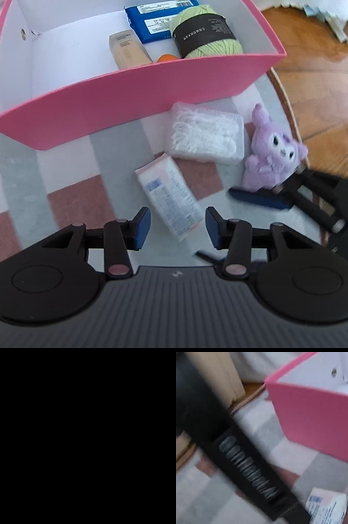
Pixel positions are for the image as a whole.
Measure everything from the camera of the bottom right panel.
(1) Using depth, how far is the spot at 176,504 from the spot at 271,434?
A) 105 mm B) 207 mm
Solution: B)
(2) The spot at 296,416 is how far from the spot at 288,437?
A) 31 mm B) 121 mm C) 61 mm D) 16 mm
Solution: C)
(3) From this vantage point, how far off is the spot at 288,462?
A) 153 mm B) 305 mm
Solution: B)
(4) Need depth of the spot at 296,416 from the camera.
A) 280 mm B) 609 mm C) 1327 mm D) 129 mm
Solution: A)
(5) What's the distance from my viewpoint to the spot at 176,504?
A) 329 mm B) 509 mm C) 213 mm D) 138 mm
Solution: A)
(6) Of the spot at 310,475 and the spot at 288,437, which is a longer way from the camera?
A) the spot at 288,437 B) the spot at 310,475
Solution: A)
